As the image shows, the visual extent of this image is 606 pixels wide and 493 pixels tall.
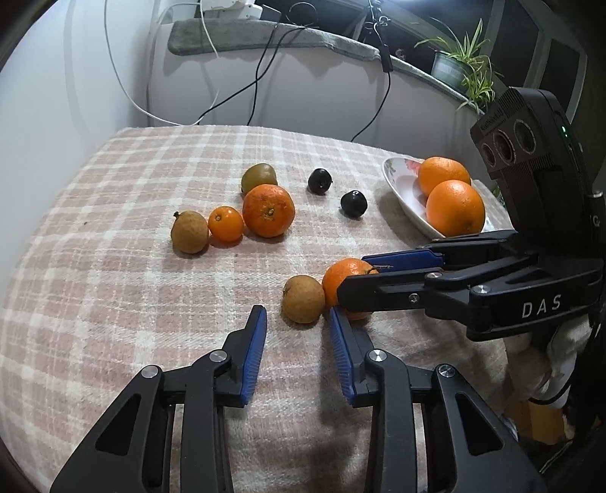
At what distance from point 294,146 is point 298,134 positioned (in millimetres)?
52

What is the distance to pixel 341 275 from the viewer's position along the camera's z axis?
127 millimetres

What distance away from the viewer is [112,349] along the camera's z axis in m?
0.090

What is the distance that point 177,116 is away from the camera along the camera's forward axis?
1.306ft

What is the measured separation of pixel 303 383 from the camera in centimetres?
10.7

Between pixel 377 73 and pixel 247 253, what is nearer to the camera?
pixel 247 253

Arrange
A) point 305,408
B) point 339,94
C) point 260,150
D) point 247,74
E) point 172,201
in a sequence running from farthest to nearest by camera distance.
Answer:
point 339,94, point 247,74, point 260,150, point 172,201, point 305,408

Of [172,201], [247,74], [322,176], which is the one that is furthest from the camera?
[247,74]

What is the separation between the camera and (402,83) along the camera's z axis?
15.84 inches

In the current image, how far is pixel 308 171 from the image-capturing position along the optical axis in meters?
0.254

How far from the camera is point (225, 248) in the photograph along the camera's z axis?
156mm

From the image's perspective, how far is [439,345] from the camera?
0.447 ft

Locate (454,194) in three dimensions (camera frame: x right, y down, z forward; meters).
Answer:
(0.145, -0.054, 0.176)

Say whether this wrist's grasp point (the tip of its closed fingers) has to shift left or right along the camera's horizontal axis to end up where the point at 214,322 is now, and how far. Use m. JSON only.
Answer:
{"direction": "left", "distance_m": 0.046}

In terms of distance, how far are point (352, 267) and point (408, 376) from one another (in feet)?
0.240

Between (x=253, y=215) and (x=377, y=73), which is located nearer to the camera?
(x=253, y=215)

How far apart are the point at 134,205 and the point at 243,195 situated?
102 mm

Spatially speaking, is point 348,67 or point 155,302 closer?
point 155,302

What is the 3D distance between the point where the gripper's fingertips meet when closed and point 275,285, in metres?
0.024

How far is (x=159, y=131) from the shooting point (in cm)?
26.3

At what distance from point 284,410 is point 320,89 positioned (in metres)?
0.535

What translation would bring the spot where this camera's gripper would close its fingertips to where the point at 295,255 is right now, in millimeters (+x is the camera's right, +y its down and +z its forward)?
(-2, -32, 36)

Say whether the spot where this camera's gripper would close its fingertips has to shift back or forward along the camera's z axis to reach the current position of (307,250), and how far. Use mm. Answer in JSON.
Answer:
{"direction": "forward", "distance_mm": 42}

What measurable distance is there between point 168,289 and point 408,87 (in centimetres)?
61.0

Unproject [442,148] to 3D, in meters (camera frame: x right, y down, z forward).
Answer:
(0.433, -0.311, 0.555)

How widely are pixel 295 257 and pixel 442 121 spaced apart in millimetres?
630

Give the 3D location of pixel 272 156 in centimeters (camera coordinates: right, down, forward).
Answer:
(-3.1, -11.3, 25.8)
